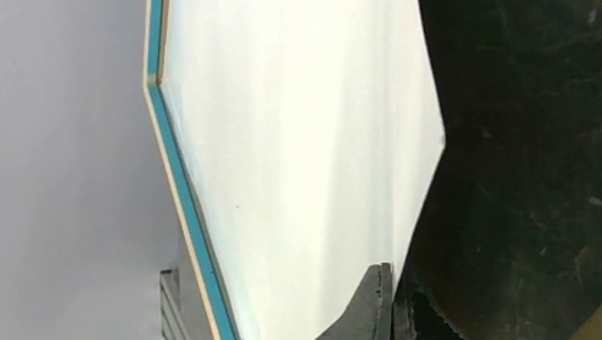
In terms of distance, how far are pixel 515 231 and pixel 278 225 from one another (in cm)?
17.3

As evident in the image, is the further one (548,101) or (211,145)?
(211,145)

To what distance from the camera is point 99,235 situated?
64.7cm

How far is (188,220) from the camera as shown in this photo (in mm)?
449

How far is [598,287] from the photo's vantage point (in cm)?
13.1

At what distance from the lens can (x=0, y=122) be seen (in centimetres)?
58.3

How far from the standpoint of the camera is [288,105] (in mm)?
295

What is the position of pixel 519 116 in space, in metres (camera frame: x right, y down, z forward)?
(0.056, -0.014, 0.153)

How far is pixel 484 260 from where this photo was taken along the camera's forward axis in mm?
169

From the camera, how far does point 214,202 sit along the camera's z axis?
41.7cm

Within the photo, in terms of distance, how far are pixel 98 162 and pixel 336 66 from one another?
0.430 metres

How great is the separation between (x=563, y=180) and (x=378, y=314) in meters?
0.064

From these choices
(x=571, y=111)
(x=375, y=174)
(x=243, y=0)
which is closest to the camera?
(x=571, y=111)

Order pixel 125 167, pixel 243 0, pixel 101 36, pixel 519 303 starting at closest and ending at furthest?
pixel 519 303 < pixel 243 0 < pixel 101 36 < pixel 125 167

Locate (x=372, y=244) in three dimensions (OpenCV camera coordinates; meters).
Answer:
(0.027, 0.028, 0.227)

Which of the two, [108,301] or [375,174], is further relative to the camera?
[108,301]

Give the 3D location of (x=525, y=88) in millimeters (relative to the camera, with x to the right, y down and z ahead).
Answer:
(56, -21, 150)

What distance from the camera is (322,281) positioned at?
27.2 centimetres

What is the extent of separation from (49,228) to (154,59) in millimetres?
214

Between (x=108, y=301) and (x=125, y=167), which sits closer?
(x=125, y=167)

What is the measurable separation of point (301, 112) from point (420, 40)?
0.324 feet

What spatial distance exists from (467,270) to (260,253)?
0.180 meters

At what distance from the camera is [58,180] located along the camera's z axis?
615 millimetres
